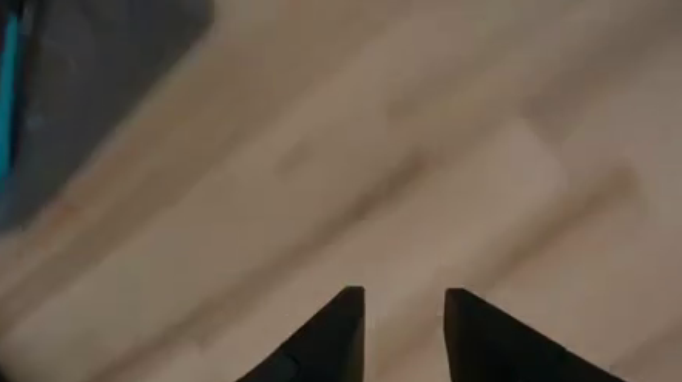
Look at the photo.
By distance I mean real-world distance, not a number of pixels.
- straight-line distance the spot at (x=335, y=204) to the spot at (x=671, y=319): 179 mm.
- straight-line distance the spot at (x=259, y=211) to the spot at (x=6, y=311): 150 mm.
- straight-line distance the spot at (x=270, y=254) to the spot at (x=249, y=14): 119 mm.
- camera range to the spot at (x=671, y=319): 237 mm.
